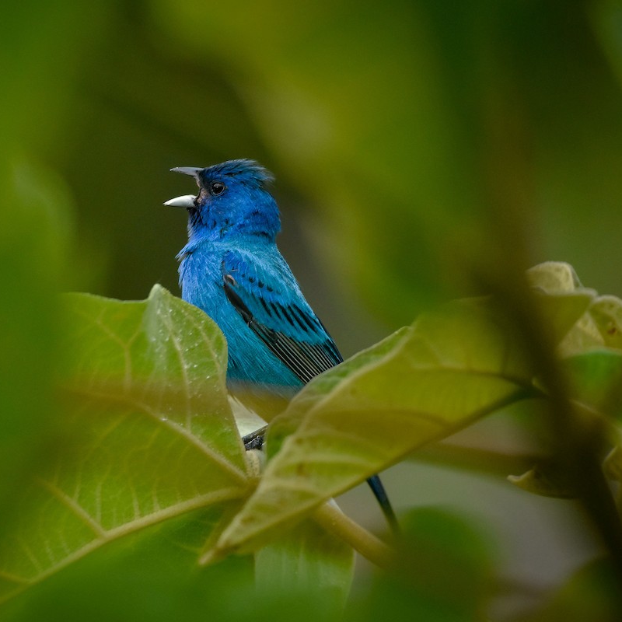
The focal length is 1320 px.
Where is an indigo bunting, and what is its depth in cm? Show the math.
Position in the image: (253, 285)
Edge pixels: (200, 168), (393, 526)
Size in the image = sqrt((393 - 200)^2 + (526 - 168)^2) = 407 px
Physical size: about 12.5 cm
Distance = focal length * physical size / size in the image = 1320 * 12.5 / 407 = 40.5 cm
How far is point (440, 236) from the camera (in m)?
0.174
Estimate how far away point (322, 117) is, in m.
0.174
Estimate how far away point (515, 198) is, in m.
0.172
